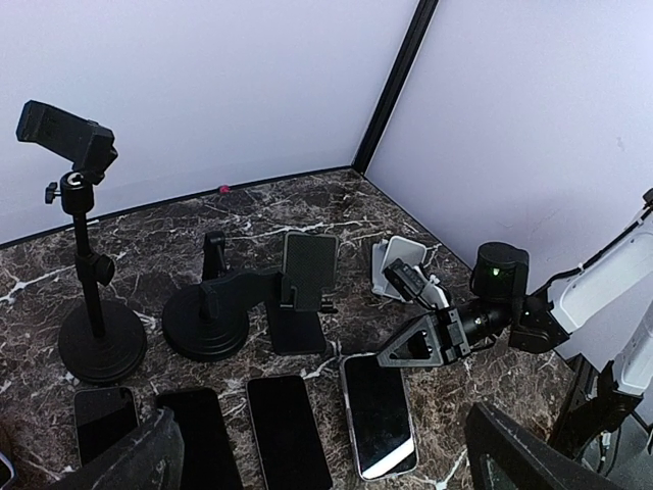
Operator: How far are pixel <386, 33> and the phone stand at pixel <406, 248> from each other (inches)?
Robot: ~19 inches
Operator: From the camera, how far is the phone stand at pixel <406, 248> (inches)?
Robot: ~21 inches
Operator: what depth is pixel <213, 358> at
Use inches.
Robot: ~15 inches
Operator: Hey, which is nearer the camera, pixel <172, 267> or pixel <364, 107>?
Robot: pixel <172, 267>
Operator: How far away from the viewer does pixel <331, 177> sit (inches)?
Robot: ~31 inches
